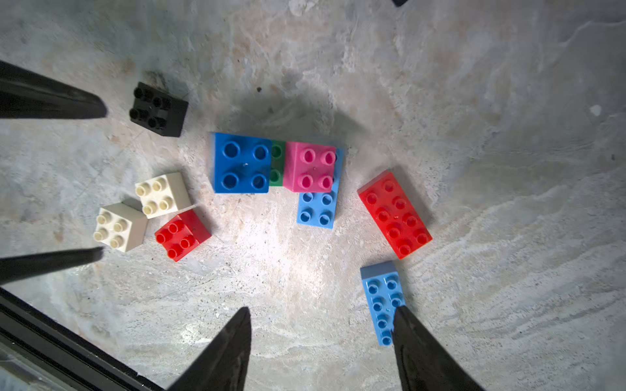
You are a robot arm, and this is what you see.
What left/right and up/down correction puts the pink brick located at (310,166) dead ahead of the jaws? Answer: Move 0.3 in left and 1.4 in up.
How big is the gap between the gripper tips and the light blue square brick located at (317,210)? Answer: The gap is 3.7 in.
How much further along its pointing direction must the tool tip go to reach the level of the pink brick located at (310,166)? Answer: The pink brick located at (310,166): 3.3 in.
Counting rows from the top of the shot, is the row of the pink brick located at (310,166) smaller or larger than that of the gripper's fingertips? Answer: The row number is smaller for the pink brick located at (310,166).
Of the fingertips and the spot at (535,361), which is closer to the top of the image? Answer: The fingertips are closer to the top edge than the spot at (535,361).
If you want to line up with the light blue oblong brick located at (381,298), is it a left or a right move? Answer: Right, I think.
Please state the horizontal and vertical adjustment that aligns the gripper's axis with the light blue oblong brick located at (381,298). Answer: You'd move 2.1 in right and 2.9 in down.
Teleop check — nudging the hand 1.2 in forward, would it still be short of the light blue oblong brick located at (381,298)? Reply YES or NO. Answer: YES
